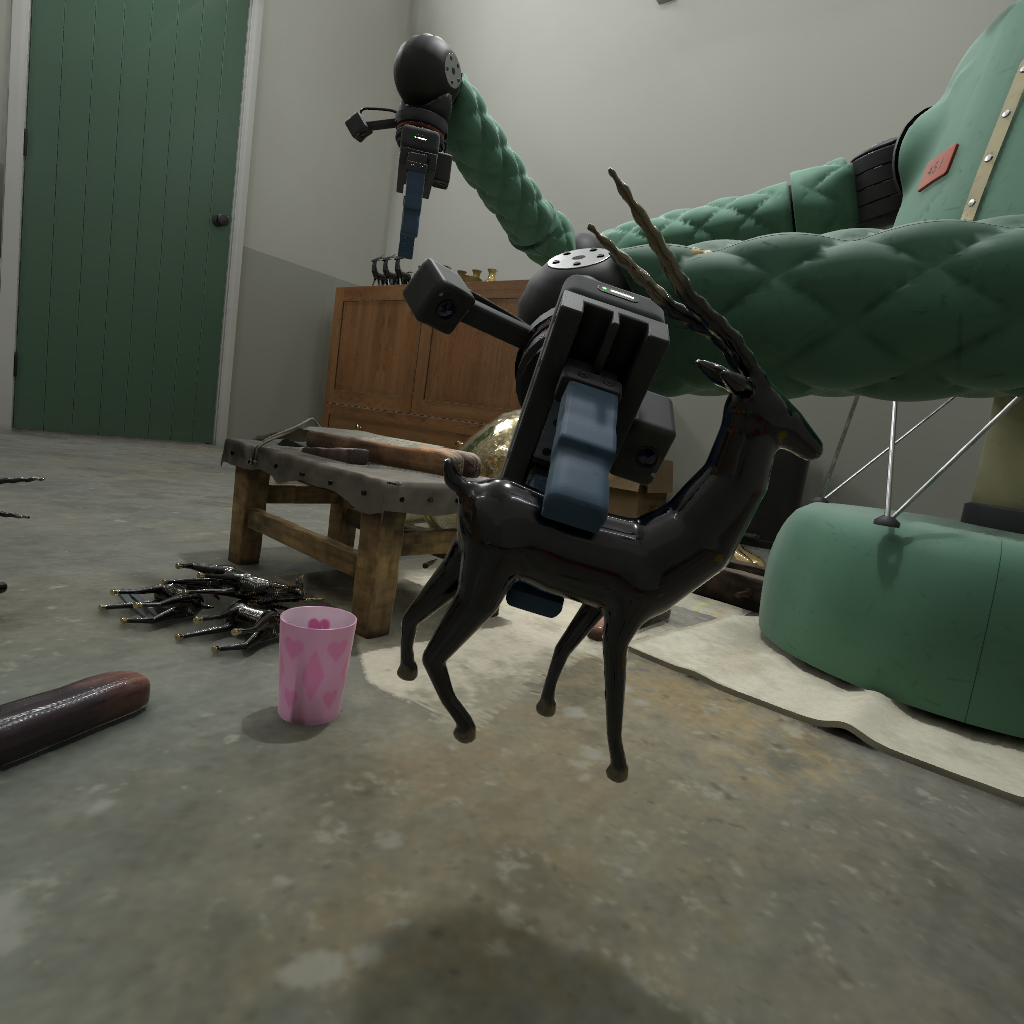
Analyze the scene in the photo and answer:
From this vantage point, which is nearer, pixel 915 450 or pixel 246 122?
pixel 915 450

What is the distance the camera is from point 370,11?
3.28 m

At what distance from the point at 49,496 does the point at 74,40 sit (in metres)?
2.15

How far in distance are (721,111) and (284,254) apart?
208.8cm

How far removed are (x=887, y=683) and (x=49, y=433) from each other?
292.8cm

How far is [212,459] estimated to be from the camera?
241.6 cm

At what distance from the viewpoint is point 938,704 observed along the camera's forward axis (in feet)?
2.31

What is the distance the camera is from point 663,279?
1.100 ft

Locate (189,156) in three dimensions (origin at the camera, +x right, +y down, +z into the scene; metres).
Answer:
(-1.396, -1.539, 2.740)

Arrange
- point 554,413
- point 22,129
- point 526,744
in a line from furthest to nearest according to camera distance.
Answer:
1. point 22,129
2. point 526,744
3. point 554,413

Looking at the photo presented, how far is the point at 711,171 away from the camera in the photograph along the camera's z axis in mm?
2482

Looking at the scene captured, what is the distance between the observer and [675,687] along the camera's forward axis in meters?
0.72

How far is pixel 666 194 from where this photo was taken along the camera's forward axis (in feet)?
8.52

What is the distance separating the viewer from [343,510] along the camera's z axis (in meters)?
1.10

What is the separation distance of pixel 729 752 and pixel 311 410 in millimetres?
3237

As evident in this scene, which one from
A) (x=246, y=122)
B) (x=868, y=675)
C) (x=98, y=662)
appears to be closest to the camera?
(x=98, y=662)

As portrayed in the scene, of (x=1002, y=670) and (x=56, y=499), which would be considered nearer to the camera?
(x=1002, y=670)

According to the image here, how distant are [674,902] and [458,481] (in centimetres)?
30.8

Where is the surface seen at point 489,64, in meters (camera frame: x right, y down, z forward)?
(-0.112, -2.229, 3.153)

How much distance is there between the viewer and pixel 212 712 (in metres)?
0.52

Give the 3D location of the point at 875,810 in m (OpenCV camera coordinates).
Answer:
(0.294, 0.241, 0.512)

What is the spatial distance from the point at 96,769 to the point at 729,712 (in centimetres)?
56.7

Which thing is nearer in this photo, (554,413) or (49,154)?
(554,413)
